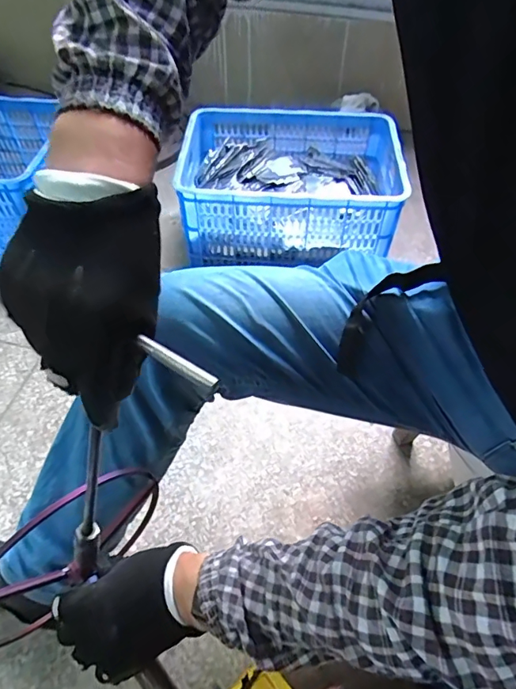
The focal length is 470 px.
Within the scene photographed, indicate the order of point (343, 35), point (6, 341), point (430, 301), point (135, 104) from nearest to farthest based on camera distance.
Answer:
point (135, 104) < point (430, 301) < point (6, 341) < point (343, 35)

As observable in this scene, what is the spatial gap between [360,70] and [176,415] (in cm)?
113.3

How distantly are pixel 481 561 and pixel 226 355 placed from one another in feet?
1.04

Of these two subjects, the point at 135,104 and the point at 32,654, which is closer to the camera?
the point at 135,104

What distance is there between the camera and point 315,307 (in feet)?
1.66

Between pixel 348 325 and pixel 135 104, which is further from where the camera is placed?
pixel 348 325

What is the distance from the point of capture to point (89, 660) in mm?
427

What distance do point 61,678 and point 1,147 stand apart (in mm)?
1128

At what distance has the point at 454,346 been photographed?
1.479 feet

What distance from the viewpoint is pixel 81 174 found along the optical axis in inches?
10.81

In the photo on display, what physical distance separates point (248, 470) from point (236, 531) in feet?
0.34

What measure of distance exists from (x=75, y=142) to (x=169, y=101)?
68 millimetres

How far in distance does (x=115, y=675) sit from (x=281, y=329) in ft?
1.18

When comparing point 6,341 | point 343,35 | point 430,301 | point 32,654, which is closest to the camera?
point 430,301

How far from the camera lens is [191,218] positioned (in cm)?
95.2

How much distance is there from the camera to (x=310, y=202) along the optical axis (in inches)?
34.95

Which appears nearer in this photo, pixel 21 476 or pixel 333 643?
pixel 333 643

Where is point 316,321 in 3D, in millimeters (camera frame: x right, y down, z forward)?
(63, -24, 504)

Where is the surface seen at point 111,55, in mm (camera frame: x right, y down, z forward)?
(-89, -176, 285)

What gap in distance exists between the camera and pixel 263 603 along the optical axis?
345mm

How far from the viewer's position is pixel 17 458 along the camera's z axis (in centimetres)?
82.8

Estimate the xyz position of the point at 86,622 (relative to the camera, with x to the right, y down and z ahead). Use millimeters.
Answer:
(-150, 244, 412)

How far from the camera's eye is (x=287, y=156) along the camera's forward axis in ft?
3.50
